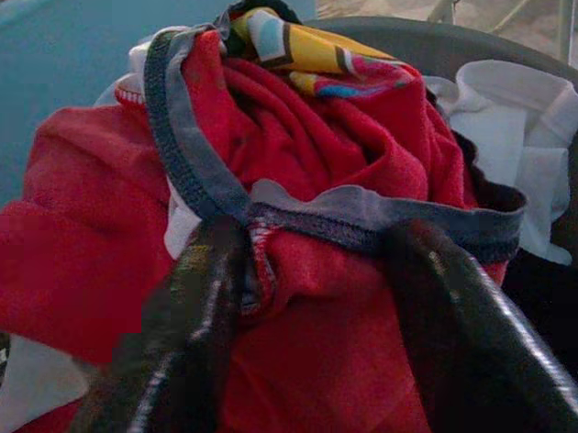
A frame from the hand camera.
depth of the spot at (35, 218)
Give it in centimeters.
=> 11.4 centimeters
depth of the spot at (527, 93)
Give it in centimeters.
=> 19.2 centimeters
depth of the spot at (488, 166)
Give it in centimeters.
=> 18.5 centimeters
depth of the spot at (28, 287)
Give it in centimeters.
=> 10.5 centimeters
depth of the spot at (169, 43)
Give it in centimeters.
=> 12.7 centimeters
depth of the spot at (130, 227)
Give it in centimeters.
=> 11.5 centimeters
